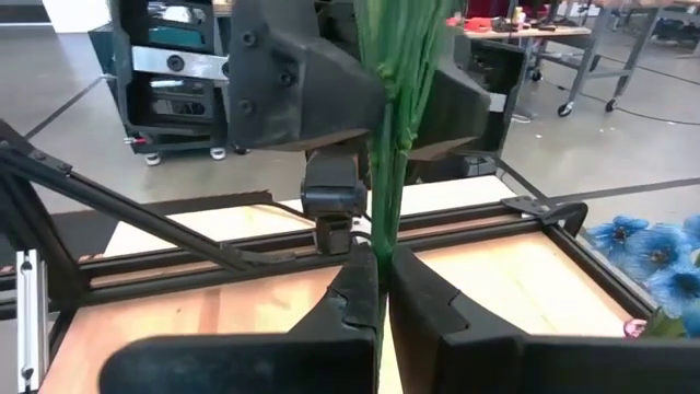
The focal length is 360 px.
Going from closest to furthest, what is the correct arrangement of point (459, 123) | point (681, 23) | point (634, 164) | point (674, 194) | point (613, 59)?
point (459, 123)
point (674, 194)
point (634, 164)
point (613, 59)
point (681, 23)

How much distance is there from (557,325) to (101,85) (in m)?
5.020

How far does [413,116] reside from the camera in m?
0.093

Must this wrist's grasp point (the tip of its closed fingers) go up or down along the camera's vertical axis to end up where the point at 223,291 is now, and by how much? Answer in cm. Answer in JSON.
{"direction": "down", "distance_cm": 11.4}

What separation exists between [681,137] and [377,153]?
14.108ft

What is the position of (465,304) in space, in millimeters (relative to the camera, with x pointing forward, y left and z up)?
(69, -22, -21)

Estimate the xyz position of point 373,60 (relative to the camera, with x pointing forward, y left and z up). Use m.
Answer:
(0.091, -0.005, 0.036)

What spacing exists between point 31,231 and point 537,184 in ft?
8.791

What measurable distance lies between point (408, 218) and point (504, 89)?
0.435 m

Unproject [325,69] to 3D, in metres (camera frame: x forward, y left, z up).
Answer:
(0.099, 0.008, 0.036)

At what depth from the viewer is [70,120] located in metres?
3.257

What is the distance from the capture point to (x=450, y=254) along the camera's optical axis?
571mm

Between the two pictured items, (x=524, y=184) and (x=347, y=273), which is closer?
(x=347, y=273)

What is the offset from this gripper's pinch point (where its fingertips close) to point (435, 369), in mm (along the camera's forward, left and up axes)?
(-50, -4, -11)

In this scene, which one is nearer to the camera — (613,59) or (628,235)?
(628,235)

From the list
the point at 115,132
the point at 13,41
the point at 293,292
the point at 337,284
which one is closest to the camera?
the point at 337,284

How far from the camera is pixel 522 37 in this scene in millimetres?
3147

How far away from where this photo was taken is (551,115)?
3605 mm

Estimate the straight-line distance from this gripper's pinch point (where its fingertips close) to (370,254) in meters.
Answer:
0.015

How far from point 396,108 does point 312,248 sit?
19.13 inches

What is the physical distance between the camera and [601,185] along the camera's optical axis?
2.475 m

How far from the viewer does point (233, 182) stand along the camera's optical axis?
2415 mm

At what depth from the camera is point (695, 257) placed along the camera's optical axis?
7.04 inches

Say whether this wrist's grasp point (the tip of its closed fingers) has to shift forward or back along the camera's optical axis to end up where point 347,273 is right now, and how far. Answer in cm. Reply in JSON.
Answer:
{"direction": "back", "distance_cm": 2.6}

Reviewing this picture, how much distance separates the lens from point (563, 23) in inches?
135.62

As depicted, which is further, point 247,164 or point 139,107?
point 247,164

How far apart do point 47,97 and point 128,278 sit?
4351 mm
